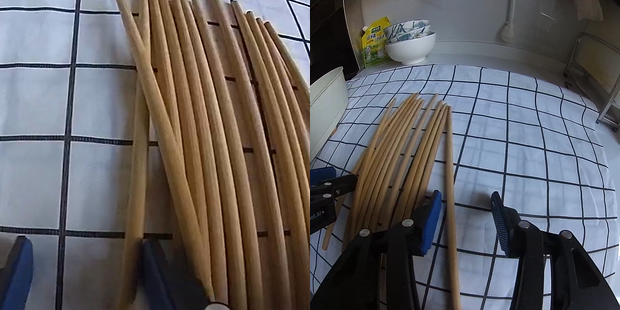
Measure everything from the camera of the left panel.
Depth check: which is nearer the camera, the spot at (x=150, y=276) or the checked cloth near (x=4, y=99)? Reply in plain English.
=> the spot at (x=150, y=276)
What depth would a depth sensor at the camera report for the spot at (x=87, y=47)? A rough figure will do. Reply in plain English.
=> Roughly 16 centimetres from the viewpoint.
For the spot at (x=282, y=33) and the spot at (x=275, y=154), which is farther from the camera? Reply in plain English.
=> The spot at (x=282, y=33) is deeper.
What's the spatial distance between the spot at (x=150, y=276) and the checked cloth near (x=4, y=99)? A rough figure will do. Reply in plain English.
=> Somewhere around 10 centimetres.
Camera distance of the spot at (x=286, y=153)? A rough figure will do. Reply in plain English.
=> Somewhere near 15 centimetres.
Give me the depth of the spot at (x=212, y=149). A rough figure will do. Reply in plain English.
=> It's about 15 centimetres away.
